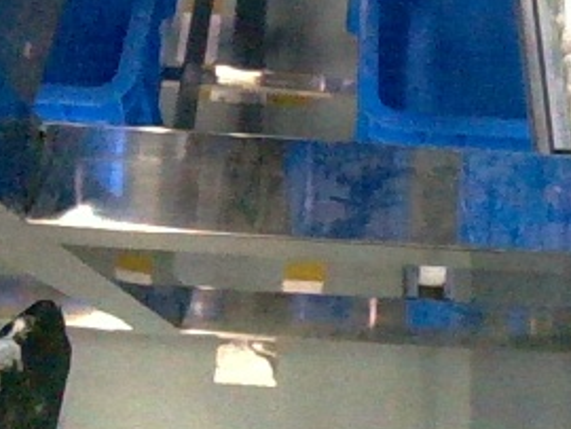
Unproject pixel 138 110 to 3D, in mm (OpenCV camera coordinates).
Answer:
(-109, -78, 642)

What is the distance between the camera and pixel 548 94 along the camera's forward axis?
1.069 ft

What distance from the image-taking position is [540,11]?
0.343 metres

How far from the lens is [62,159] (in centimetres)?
30.9

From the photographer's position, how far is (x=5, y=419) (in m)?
0.087

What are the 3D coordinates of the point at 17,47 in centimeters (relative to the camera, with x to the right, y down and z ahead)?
(-9.9, -6.3, 32.1)

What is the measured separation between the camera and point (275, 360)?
0.952m

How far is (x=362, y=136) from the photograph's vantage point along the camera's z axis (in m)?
0.628

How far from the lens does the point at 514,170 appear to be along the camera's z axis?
0.303m

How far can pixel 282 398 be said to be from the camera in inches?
36.98

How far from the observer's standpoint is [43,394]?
9.6cm
